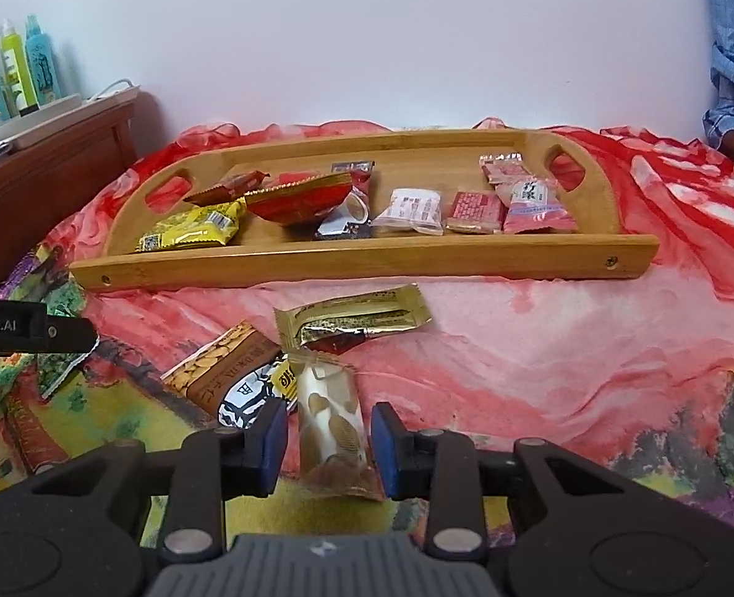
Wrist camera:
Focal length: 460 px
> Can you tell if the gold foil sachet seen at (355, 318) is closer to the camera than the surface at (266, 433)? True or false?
false
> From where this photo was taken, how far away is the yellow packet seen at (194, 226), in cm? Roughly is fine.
30
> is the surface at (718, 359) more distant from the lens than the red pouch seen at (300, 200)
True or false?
false
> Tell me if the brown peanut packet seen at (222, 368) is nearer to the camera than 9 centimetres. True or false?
false
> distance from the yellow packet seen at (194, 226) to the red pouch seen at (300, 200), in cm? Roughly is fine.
8
